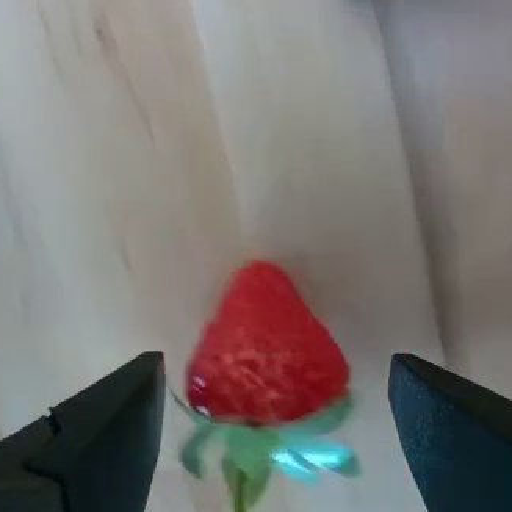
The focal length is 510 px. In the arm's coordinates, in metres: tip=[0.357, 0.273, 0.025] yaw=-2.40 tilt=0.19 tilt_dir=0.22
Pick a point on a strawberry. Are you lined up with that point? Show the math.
Strawberry: pixel (263, 362)
Spot straight below the gripper: (279, 373)
Gap right in the image ≈ -0.002 m
Gap up in the image ≈ 0.008 m
Image right, in the arm's axes = (cos(yaw), sin(yaw)) = (cos(-2.40), sin(-2.40)) = (-0.737, -0.675)
Image up, in the arm's axes = (-sin(yaw), cos(yaw)) = (0.675, -0.737)
Move = gap right × image right + gap up × image up = -0.002 × (-0.737, -0.675) + 0.008 × (0.675, -0.737) = (0.007, -0.005) m
New position = tip + move = (0.357, 0.273) + (0.007, -0.005) = (0.364, 0.268) m
Length of the move = √(0.007² + (-0.005)²) = 0.009 m
Lined up (within 0.02 m)? 0.009 < 0.02, so yes
